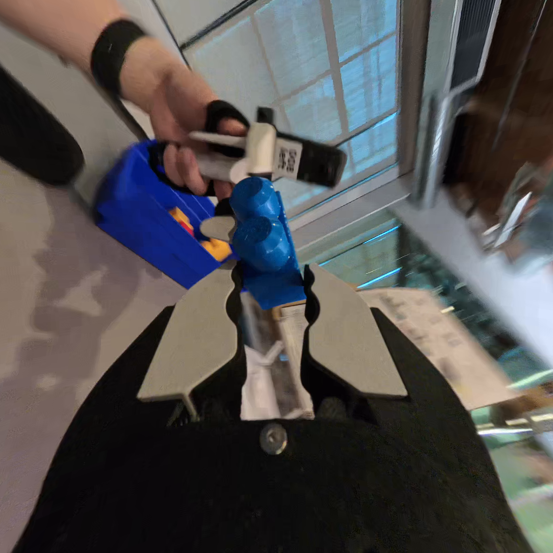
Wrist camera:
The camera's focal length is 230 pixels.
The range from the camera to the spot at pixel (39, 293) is 234 millimetres.
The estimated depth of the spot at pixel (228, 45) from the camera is 2115 millimetres.
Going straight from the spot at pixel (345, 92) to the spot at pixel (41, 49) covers 3074 millimetres.
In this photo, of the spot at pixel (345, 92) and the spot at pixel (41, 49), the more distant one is the spot at pixel (345, 92).
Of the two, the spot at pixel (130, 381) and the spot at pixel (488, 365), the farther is the spot at pixel (488, 365).
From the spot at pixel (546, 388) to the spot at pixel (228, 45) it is 5106 millimetres.
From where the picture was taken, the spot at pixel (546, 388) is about 2799 millimetres away.
